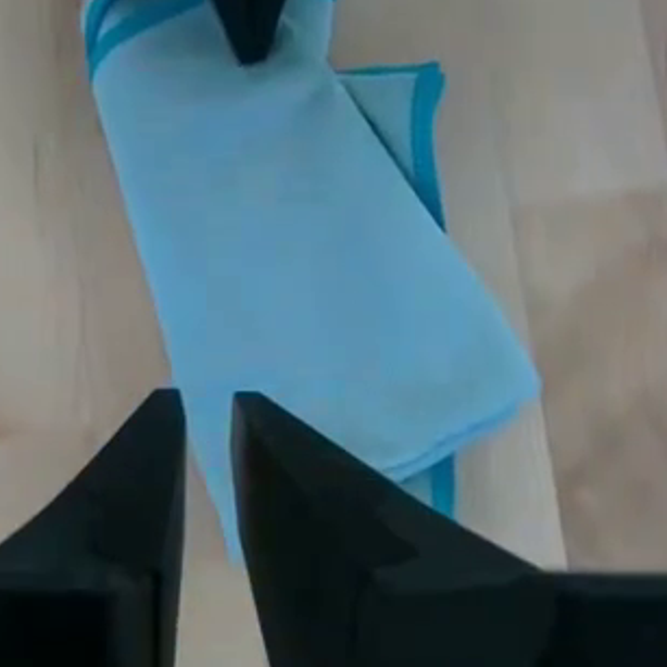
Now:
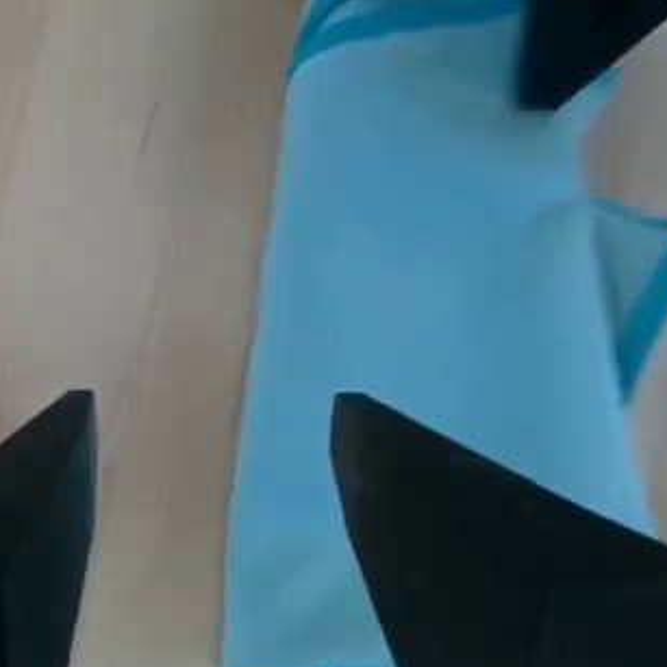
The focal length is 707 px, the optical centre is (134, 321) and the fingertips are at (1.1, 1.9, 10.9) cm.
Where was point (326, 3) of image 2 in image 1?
[94, 20]
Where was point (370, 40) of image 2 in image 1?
[131, 39]
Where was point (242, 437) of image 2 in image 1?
[174, 372]
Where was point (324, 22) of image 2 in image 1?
[98, 35]
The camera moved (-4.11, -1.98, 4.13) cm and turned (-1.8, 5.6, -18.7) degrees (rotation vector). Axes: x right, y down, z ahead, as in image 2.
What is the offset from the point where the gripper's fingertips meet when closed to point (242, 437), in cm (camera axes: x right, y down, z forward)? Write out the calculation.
Match in image 1: (174, 372)
Lens distortion: small
Without the rotation = (174, 372) rotated by (1.8, -5.6, 18.7) degrees = (91, 349)
Shift in x = 91 - 242 = -151 px
Pixels from centre = 91 - 134 = -43 px
Depth = (focal length · move right - pixels from centre · move ahead) / shift = (707 · (-4.11) - (-43) · 4.13) / (-151) = (-2905.77 - (-177.59)) / (-151) = -2728.18 / (-151) = 18.1 cm
Right of the camera = (x - centre x) · depth / focal length = (242 - 134) · 18.1 / 707 = 2.8 cm
Down from the camera = (y - centre y) · depth / focal length = (437 - 321) · 18.1 / 707 = 3.0 cm
Offset = (right, down, depth) - fingertips = (2.8, 3.0, 18.1) - (1.1, 1.9, 10.9) = (1.7, 1.1, 7.2) cm
Between the fingers? no
